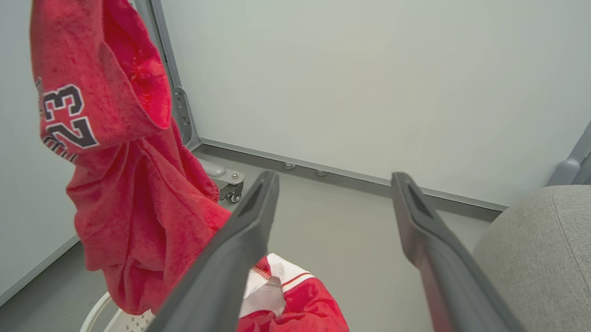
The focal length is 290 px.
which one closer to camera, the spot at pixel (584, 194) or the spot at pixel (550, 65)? spot at pixel (584, 194)
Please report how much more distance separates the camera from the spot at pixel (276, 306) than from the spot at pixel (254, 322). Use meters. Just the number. 0.063
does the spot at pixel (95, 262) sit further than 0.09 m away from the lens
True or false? true
